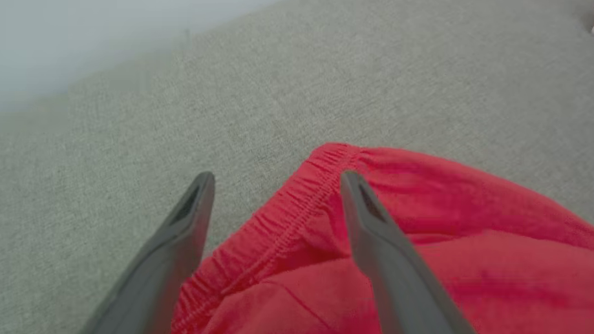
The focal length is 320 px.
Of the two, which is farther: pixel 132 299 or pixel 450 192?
pixel 450 192

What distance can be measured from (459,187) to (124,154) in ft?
0.61

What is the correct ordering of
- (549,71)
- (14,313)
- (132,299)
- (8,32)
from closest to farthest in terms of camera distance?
(132,299), (14,313), (549,71), (8,32)

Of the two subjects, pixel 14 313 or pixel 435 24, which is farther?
pixel 435 24

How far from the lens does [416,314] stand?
6.3cm

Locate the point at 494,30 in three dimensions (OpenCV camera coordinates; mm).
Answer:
(154, -107, 250)

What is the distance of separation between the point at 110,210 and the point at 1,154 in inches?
3.96

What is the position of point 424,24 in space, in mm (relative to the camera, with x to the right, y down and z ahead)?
(101, -113, 253)

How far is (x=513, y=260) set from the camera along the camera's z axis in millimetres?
132

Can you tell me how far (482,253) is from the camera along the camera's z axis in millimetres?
133

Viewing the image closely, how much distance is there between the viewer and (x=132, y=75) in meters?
0.23

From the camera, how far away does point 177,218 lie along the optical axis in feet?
0.28

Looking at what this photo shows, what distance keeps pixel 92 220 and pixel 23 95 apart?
289 millimetres

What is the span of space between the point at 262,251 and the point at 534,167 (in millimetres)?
167

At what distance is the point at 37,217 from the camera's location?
0.16 meters

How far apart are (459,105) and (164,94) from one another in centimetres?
19.9

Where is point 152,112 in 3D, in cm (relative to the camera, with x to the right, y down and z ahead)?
(-9.8, -3.8, 20.5)

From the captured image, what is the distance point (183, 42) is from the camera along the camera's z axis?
249 mm

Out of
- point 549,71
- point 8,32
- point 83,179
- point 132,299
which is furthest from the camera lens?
point 8,32

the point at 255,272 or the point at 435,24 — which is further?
the point at 435,24

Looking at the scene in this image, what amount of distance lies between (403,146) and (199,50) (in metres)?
0.17

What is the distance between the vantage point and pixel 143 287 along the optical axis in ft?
0.21

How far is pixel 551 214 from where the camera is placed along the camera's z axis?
151mm
